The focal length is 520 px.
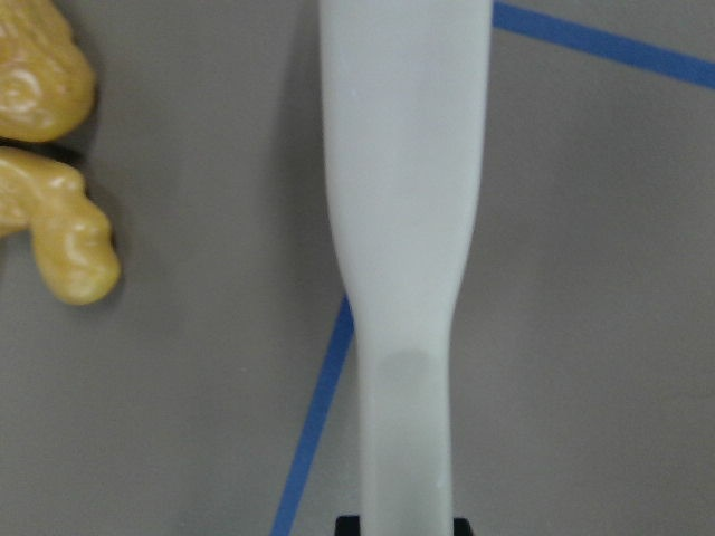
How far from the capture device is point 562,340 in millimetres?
244

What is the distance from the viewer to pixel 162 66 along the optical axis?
0.245 m

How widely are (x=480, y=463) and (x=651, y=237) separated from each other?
0.136 m

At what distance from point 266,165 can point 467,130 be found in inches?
5.37

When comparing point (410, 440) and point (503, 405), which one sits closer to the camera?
point (410, 440)

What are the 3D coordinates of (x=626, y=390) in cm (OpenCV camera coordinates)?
(12.7, 5.9, 24.4)

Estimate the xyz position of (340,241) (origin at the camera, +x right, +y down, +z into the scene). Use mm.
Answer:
(-5, -7, 137)

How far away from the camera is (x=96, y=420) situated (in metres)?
0.285

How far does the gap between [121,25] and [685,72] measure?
25.3cm

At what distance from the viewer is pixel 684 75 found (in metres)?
0.216

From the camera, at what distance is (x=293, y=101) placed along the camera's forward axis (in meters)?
0.240

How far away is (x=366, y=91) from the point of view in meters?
0.128

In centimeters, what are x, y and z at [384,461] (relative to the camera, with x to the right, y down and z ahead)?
(0.7, 5.1, 13.5)

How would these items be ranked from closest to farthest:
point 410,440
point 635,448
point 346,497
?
point 410,440 < point 635,448 < point 346,497

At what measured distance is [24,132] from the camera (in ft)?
0.750

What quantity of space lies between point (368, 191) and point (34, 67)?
0.175 meters

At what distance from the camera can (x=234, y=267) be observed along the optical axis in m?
0.259

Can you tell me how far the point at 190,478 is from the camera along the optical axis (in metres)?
0.284

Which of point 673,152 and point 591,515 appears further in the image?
point 591,515

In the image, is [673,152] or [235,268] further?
[235,268]

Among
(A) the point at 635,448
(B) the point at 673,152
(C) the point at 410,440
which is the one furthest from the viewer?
(A) the point at 635,448

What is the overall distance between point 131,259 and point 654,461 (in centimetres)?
27.8

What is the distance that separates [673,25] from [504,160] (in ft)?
0.280
